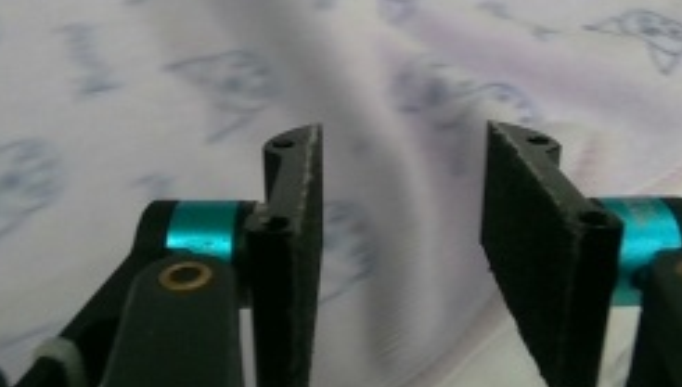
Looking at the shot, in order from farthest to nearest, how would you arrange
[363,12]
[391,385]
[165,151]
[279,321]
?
1. [363,12]
2. [165,151]
3. [391,385]
4. [279,321]

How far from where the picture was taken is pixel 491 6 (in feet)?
0.602

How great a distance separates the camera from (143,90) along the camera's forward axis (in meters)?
0.165

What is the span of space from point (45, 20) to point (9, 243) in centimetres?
6.9

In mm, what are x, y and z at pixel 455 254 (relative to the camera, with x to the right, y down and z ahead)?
(28, 15, 149)

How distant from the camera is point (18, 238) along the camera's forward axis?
5.74 inches

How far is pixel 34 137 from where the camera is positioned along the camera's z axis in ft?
0.515

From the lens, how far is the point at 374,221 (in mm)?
152

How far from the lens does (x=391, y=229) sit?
151 mm

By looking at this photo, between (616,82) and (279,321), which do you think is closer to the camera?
(279,321)

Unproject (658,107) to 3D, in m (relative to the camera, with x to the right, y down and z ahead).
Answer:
(0.091, -0.025, 0.171)

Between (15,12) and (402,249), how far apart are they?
0.432 feet

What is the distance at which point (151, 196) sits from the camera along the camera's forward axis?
152 millimetres

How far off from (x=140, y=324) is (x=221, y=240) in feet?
0.064

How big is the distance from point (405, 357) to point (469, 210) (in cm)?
4.1

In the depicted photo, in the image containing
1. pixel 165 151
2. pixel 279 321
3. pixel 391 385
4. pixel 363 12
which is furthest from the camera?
pixel 363 12

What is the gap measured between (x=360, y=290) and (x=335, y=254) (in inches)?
0.42

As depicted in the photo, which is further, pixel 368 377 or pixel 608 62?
pixel 608 62

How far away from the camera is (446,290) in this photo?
5.73 inches

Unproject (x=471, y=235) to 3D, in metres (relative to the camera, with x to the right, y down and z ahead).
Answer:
(0.033, 0.010, 0.152)

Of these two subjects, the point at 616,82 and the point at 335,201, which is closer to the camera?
the point at 335,201

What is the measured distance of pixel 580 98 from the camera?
0.561 feet

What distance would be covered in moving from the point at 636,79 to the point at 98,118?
0.500 feet
